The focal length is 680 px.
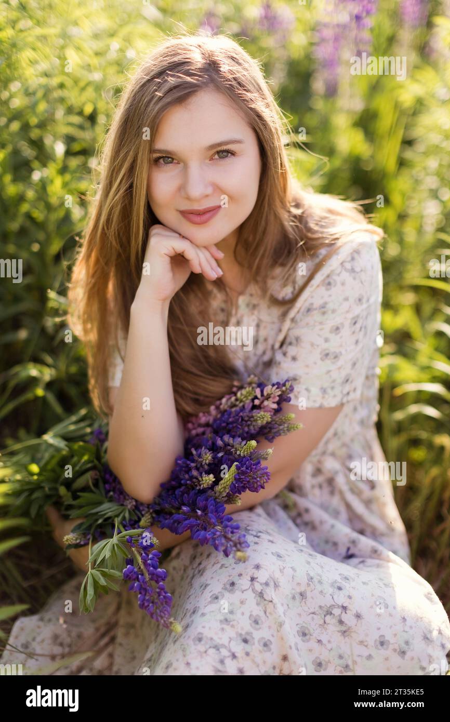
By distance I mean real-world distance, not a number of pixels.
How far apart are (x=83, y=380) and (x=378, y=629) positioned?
1390mm

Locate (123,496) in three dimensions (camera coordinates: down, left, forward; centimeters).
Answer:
(36, 27, 180)

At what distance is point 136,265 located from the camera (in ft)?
6.22

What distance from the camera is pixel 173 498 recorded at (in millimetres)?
1596

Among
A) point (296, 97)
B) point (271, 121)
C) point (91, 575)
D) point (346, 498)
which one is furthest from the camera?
point (296, 97)

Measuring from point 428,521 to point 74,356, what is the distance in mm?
1429

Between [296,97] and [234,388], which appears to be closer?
[234,388]

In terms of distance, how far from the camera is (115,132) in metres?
1.71

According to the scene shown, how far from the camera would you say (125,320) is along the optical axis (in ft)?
6.46

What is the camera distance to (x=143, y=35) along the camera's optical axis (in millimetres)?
2443

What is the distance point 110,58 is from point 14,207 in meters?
0.62

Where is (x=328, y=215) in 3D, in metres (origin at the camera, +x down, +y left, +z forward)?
(-0.43, -0.30, 1.98)

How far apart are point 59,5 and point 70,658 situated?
6.33 feet

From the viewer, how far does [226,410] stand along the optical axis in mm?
1771

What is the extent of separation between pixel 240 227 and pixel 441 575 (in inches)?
54.6

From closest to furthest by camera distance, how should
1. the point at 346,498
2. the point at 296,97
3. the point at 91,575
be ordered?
the point at 91,575 < the point at 346,498 < the point at 296,97

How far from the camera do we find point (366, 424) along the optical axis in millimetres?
2127

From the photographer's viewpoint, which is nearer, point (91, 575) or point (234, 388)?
point (91, 575)

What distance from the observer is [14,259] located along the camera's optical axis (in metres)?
2.51

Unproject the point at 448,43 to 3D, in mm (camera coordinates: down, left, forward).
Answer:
(-1171, -825, 2490)

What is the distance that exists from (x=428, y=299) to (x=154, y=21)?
1.63m

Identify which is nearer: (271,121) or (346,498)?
(271,121)

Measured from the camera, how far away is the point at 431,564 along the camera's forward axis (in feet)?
7.82
